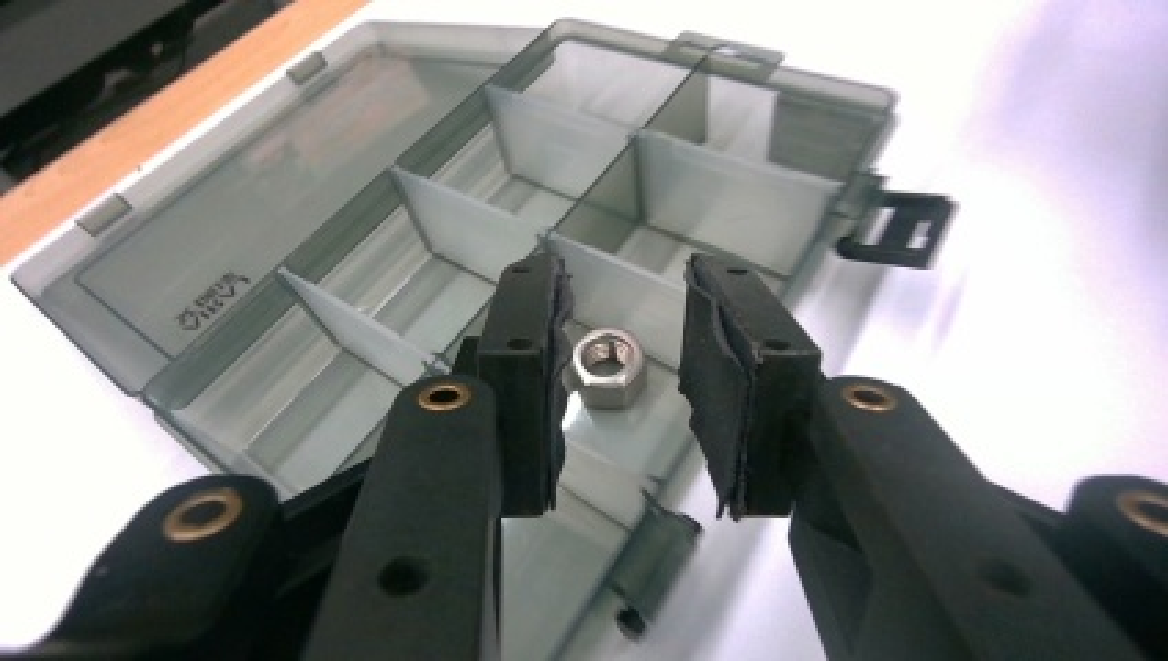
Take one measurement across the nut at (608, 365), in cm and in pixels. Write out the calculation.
Actual size ≈ 2.3 cm
Edge pixels: (608, 329), (608, 406)
Size in pixels = 406 − 329 = 77 px
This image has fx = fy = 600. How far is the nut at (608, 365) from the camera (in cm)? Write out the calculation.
Distance = focal length × actual size / size in pixels = 600 × 2.3 / 77 = 17.9 cm
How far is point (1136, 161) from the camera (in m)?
0.21
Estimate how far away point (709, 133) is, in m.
0.23
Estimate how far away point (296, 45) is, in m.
0.38
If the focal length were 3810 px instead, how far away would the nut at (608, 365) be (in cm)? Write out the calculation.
Distance = focal length × actual size / size in pixels = 3810 × 2.3 / 77 = 113.8 cm
